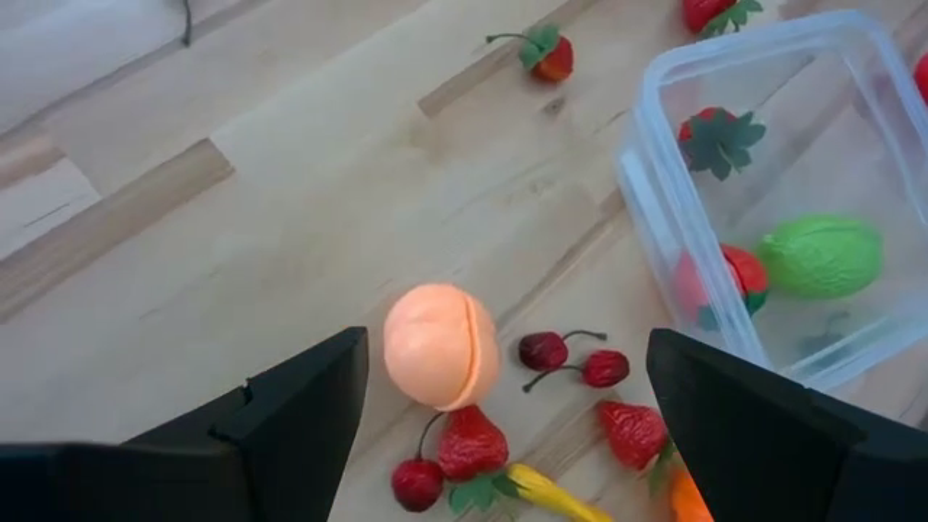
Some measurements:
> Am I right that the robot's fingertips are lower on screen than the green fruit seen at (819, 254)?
Yes.
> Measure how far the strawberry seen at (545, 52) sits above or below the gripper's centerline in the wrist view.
7.8 cm up.
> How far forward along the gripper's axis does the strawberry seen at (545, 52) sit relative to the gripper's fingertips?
About 19.1 cm.
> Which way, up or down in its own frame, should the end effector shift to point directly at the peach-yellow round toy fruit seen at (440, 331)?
Down.
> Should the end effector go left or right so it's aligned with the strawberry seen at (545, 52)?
Right.
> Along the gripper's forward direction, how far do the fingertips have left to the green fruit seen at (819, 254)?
About 14.5 cm.
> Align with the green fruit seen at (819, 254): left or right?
Right.
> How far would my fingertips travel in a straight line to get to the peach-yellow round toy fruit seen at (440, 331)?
About 8.7 cm.
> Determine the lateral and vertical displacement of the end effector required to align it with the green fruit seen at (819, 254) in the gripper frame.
18.2 cm right; 2.6 cm down.
